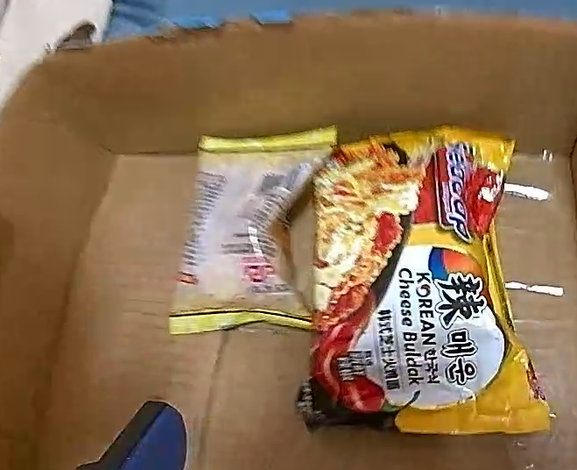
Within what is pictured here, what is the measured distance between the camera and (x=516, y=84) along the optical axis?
28.3 centimetres

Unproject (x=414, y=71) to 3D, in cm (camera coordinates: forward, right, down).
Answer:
(29.3, 6.9, -9.3)

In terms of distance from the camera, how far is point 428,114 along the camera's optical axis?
320 millimetres

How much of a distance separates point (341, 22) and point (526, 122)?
0.130 meters

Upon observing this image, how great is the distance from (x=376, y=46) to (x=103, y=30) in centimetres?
122.1

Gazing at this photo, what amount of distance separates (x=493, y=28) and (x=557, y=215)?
0.411 feet

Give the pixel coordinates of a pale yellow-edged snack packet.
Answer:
[246,237]

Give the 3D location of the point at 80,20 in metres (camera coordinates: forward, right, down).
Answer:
(1.253, -0.562, -0.540)

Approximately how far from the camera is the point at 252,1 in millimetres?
1175

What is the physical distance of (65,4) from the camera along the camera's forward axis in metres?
1.246

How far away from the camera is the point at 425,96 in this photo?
307 millimetres

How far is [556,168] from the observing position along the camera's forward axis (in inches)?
12.56

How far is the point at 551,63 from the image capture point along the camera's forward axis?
10.31 inches

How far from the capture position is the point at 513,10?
3.028 ft
